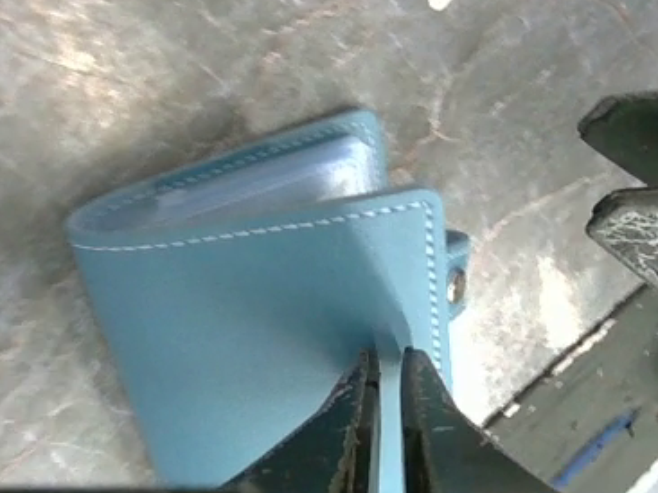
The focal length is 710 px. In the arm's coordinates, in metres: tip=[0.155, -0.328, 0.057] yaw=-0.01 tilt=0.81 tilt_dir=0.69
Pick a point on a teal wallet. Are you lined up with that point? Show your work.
Teal wallet: pixel (247, 270)
Spot straight below the gripper: (273, 298)
Error right in the picture ≈ -0.024 m
Error up in the picture ≈ 0.024 m
Picture right, in the arm's axes = (cos(yaw), sin(yaw)) = (cos(-0.01), sin(-0.01)) = (1.000, -0.010)
Picture up, in the arm's axes = (-sin(yaw), cos(yaw)) = (0.010, 1.000)
Move = error right × picture right + error up × picture up = -0.024 × (1.000, -0.010) + 0.024 × (0.010, 1.000) = (-0.024, 0.024) m
New position = tip + move = (0.155, -0.328) + (-0.024, 0.024) = (0.131, -0.304) m
Distance to move = √((-0.024)² + 0.024²) = 0.034 m
Lined up (within 0.02 m)? 0.034 ≥ 0.02, so no
